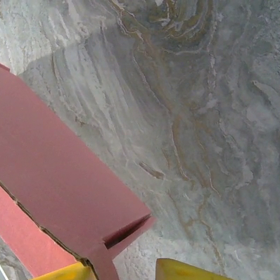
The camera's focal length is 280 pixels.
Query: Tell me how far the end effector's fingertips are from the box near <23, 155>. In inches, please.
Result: ~2.8 in
